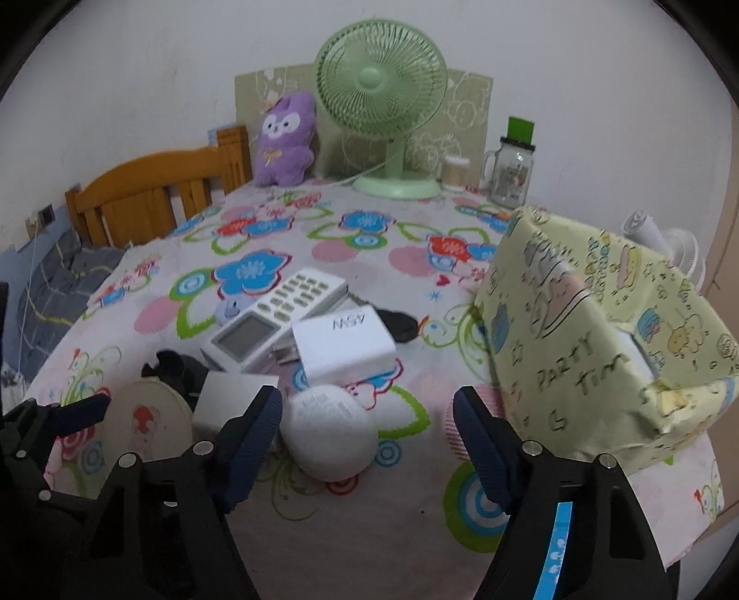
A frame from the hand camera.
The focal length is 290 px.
Work out whether point (608, 312) or point (433, 491) is the more distant one. point (608, 312)
Depth reading at point (221, 109)? approx. 50.1 cm
What depth would a depth sensor at the camera report for point (498, 350)? approx. 17.2 cm
Which object, point (372, 92) or point (298, 123), has more distance to the camera? point (298, 123)
Quick one: depth of point (258, 108)? approx. 50.8 cm
dist point (433, 491) to point (258, 108)? approx. 75.8 cm
